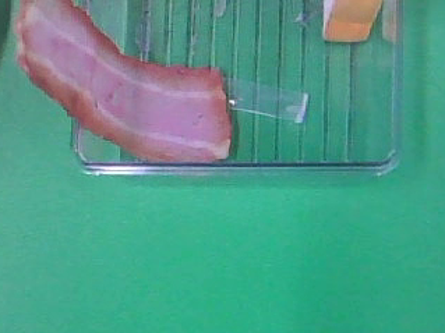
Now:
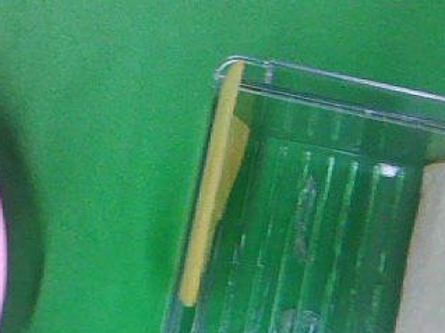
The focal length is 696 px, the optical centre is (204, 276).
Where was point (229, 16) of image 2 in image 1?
out of view
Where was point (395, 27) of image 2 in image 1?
out of view
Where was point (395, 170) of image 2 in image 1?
out of view
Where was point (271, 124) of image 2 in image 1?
out of view
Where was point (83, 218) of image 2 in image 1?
out of view
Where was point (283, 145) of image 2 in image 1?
out of view
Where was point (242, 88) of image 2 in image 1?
out of view
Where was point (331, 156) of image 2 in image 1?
out of view
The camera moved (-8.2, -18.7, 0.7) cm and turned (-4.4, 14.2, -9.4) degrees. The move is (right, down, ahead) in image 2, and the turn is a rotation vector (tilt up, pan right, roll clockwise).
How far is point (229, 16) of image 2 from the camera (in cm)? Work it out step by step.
In image 1: out of view, so can't triangulate
Depth ~ 31.4 cm
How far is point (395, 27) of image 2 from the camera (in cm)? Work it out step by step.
In image 1: out of view, so can't triangulate
Depth ~ 32.3 cm
